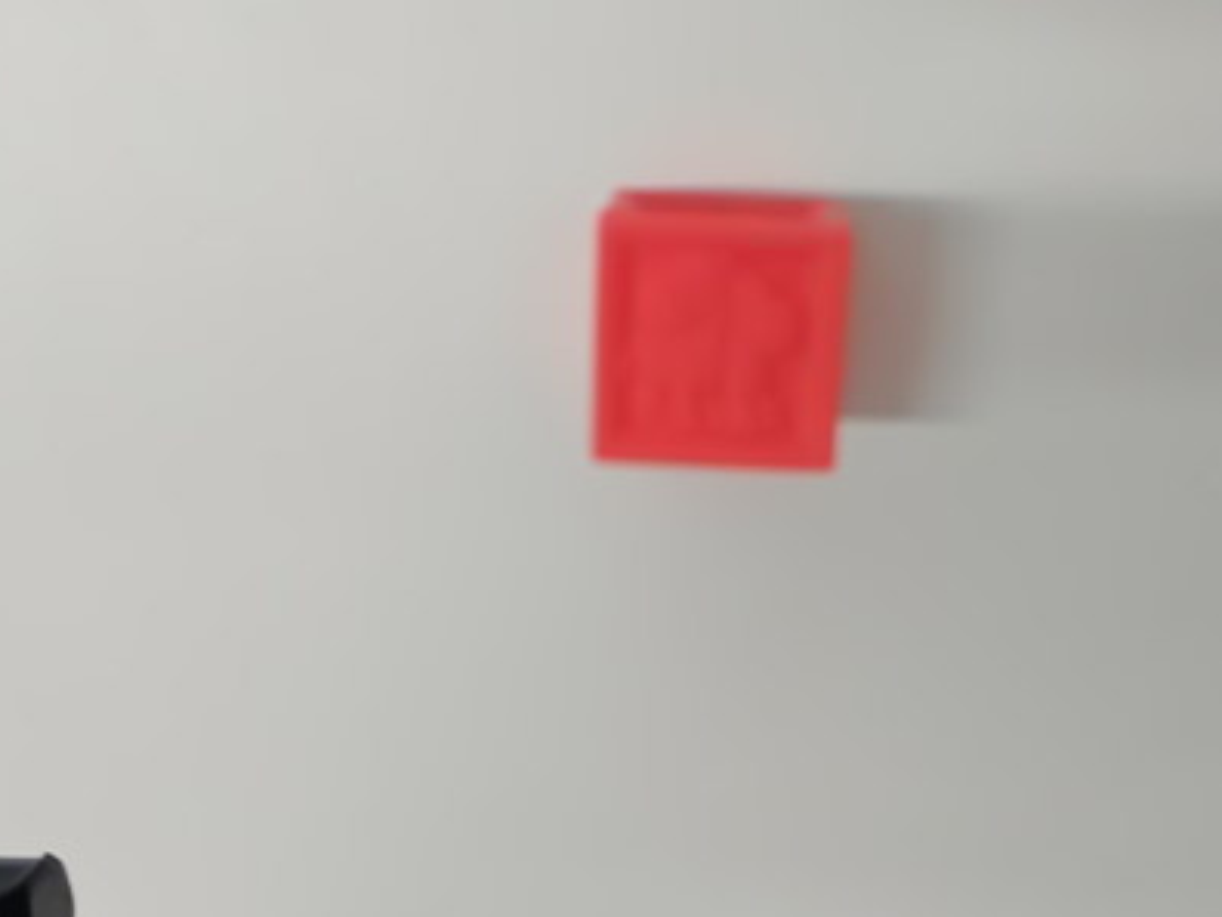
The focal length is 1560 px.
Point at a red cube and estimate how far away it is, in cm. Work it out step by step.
Location: (717, 282)
Edges: (599, 322), (842, 337)
Span in the image = sqrt((842 - 599)^2 + (337 - 322)^2) = 243 px
Real span ≈ 5.2 cm
Depth = focal length * real span / span in the image = 1560 * 5.2 / 243 = 33.4 cm
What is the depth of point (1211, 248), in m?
0.375
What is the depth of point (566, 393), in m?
0.386
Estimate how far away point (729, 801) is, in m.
0.417
